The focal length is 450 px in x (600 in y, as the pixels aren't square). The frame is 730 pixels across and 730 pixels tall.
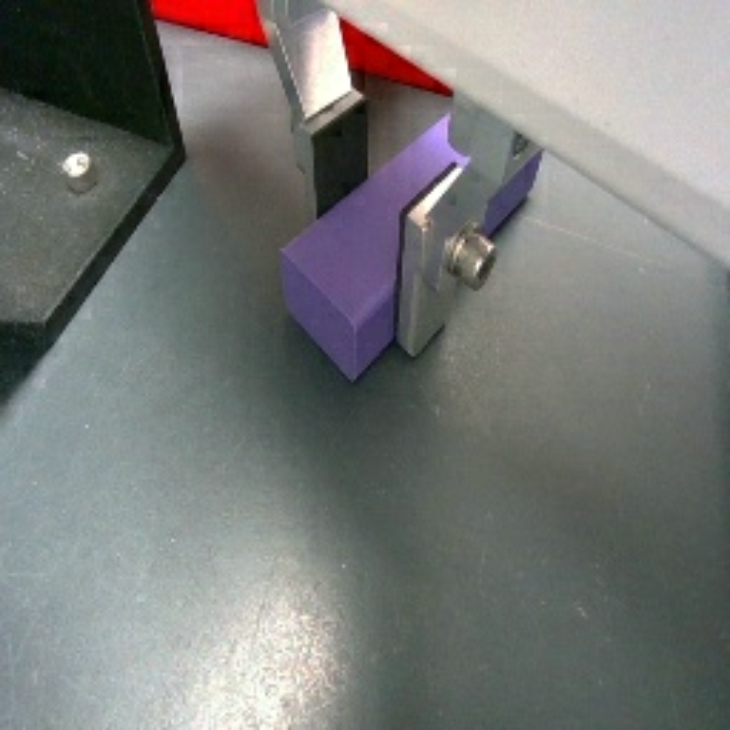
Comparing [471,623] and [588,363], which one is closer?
[471,623]

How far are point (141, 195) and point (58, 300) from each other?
0.137 ft

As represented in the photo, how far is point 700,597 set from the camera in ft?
0.365

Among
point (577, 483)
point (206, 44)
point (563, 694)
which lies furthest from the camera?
point (206, 44)

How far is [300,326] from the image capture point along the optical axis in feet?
0.474

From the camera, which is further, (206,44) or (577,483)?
(206,44)

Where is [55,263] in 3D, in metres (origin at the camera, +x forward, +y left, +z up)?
(0.144, 0.098, 0.025)

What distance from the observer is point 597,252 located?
0.165 meters

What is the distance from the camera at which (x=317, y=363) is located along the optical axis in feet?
0.455

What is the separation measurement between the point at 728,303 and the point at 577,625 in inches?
4.40

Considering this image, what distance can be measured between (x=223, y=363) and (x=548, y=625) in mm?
104

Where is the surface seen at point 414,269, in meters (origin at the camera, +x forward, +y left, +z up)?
(0.124, -0.016, 0.020)

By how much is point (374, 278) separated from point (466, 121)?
0.151ft

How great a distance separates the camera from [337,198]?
158 millimetres

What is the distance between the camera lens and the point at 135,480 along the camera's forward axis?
4.72 inches

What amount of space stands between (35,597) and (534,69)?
13.4cm

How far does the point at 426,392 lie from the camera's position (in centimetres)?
13.5

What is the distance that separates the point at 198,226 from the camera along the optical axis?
0.163 m

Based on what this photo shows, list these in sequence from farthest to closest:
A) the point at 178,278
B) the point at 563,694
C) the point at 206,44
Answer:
the point at 206,44
the point at 178,278
the point at 563,694

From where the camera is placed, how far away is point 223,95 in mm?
201

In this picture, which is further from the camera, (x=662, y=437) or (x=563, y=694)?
(x=662, y=437)

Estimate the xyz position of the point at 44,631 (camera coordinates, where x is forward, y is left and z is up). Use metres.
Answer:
(0.103, 0.073, -0.047)

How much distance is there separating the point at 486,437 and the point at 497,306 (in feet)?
0.129
